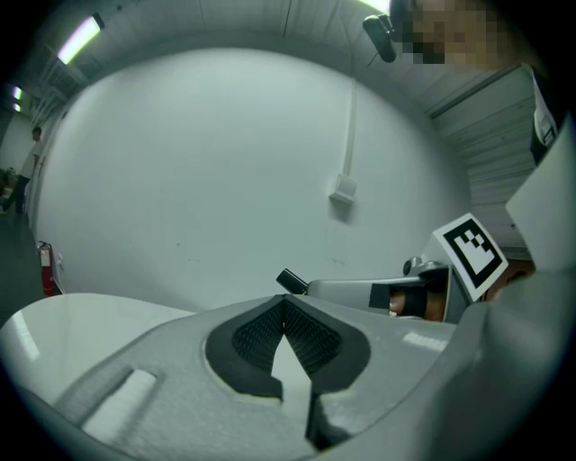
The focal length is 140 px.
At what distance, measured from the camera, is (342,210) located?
0.50 meters

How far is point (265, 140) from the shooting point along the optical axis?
1.487ft

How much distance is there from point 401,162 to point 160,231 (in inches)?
45.60

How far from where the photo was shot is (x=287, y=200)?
46.3cm

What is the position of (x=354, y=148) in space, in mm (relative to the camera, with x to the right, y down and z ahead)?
(293, -353, 511)

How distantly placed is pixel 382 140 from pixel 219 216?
0.83m

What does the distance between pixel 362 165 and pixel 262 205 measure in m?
0.46

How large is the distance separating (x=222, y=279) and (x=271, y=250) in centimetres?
19.7

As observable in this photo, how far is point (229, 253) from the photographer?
431mm

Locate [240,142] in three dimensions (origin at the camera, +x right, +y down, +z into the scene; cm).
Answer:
(-17.1, -31.6, 43.9)

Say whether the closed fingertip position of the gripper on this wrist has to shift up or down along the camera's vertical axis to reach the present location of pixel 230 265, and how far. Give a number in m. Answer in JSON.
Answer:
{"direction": "down", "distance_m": 0.070}

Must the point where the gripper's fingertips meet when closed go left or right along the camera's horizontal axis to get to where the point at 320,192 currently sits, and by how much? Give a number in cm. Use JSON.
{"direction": "right", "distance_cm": 11.6}

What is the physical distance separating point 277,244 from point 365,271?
39.0 centimetres

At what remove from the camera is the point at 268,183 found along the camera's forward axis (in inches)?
17.86

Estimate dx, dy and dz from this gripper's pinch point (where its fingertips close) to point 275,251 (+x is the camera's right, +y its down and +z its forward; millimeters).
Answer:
(-46, 25, 345)

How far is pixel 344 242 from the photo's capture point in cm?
49.8

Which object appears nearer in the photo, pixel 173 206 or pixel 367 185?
pixel 173 206

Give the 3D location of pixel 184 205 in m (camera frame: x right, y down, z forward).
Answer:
(-0.357, -0.080, 0.408)

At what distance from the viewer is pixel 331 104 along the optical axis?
19.69 inches

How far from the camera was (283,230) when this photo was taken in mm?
460

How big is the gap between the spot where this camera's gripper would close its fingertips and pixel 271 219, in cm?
36.0

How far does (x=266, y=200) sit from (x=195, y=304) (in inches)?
18.22

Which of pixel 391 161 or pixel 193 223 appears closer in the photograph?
pixel 193 223

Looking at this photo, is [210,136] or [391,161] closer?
[210,136]

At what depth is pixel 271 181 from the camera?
45.5 centimetres
